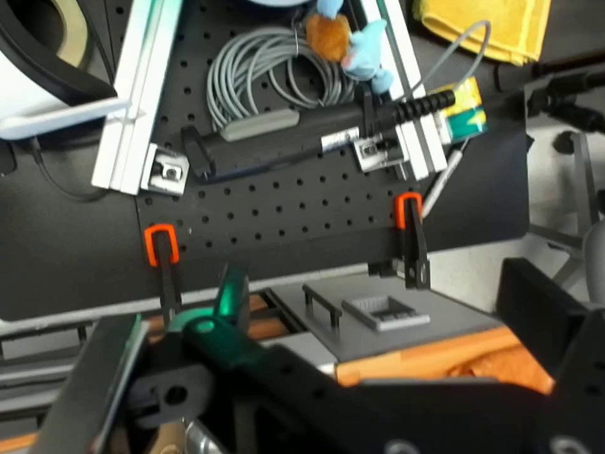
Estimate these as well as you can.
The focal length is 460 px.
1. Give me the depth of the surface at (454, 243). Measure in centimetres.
~65.3cm.
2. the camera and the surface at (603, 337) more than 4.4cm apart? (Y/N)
Y.
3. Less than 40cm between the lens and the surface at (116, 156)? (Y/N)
N.
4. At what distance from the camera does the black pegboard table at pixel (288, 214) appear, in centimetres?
~56.2cm.
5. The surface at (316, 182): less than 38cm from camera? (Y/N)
N.
